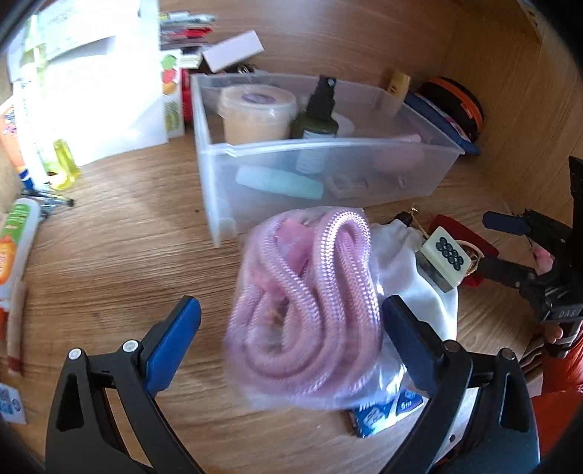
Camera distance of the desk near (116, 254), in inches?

5.3 inches

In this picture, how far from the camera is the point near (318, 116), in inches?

6.7 inches

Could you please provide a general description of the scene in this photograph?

A pink, ruffled item in clear wrapping lies in the foreground, in front of a translucent plastic bin holding jars and bottles. Various small items are scattered around them, including a white cube with black dots on one face. Black gripper parts are visible at the lower and right edges of the view.

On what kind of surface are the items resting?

A light brown wooden surface.

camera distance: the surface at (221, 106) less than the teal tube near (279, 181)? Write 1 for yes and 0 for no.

0

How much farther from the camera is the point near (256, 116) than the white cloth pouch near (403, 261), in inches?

1.4 inches

